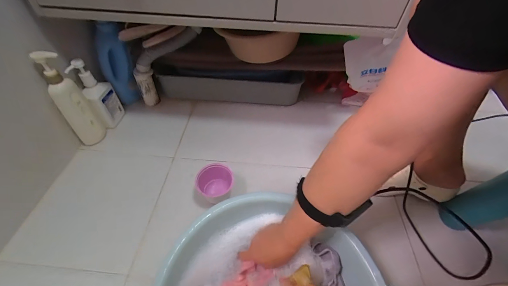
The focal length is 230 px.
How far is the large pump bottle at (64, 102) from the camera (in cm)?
59.4
